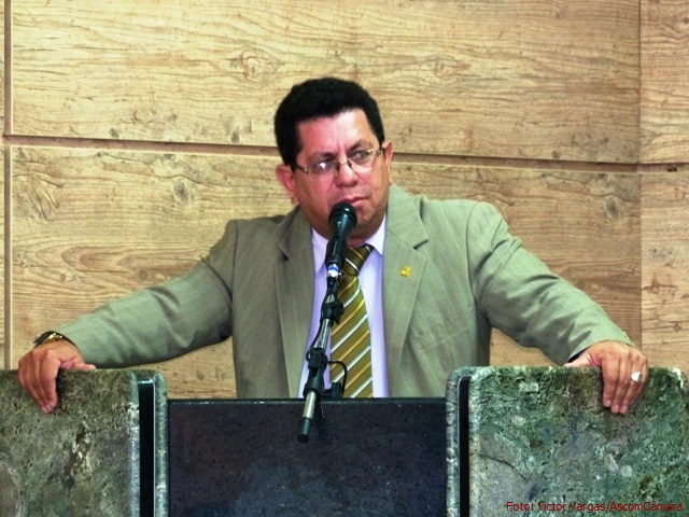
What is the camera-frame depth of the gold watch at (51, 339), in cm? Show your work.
Edges: (34, 345), (67, 338)
Real size across the line of sight ≈ 5.5 cm
Size in the image = √((67 - 34)² + (345 - 338)²) = 34 px
Focal length ≈ 7170 px
Distance = focal length · real size / size in the image = 7170 · 5.5 / 34 = 1159.9 cm
